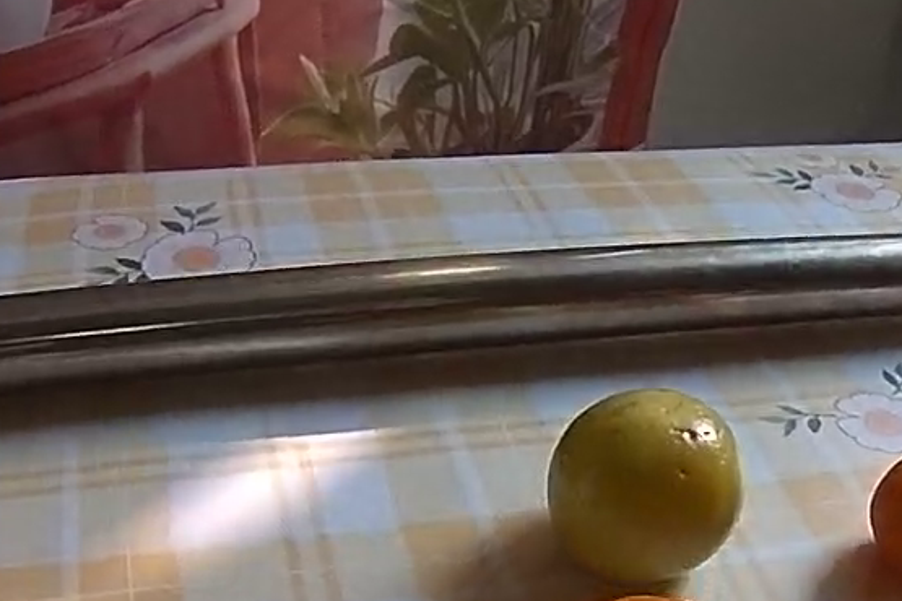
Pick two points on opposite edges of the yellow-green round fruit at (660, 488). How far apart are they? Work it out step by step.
True span ≈ 4.5 cm
Opposite edges: (548, 488), (741, 488)
Span in the image = 741 - 548 = 193 px
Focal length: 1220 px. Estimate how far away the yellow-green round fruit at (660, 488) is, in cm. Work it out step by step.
Distance = focal length · true span / span in the image = 1220 · 4.5 / 193 = 28.4 cm
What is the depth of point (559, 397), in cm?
35.3
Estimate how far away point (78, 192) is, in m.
0.420
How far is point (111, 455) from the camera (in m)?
0.304
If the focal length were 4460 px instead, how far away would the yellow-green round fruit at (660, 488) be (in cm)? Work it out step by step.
Distance = focal length · true span / span in the image = 4460 · 4.5 / 193 = 104.0 cm
